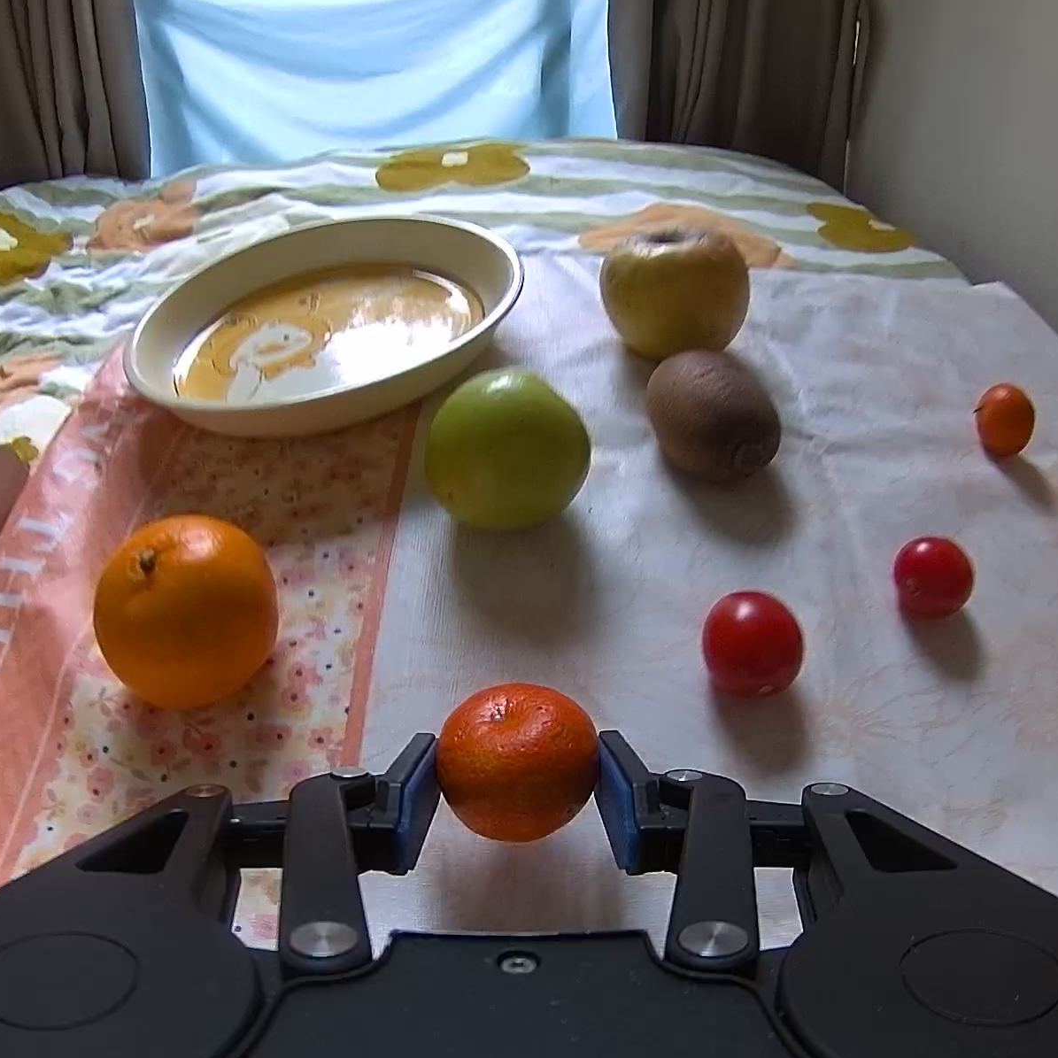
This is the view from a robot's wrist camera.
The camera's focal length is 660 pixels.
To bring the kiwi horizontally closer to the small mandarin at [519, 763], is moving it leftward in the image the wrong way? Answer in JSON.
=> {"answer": "no"}
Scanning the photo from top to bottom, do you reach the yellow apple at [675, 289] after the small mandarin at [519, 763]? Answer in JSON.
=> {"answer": "no"}
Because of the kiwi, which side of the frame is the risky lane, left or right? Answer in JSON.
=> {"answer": "right"}
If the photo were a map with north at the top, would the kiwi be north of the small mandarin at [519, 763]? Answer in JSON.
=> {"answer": "yes"}
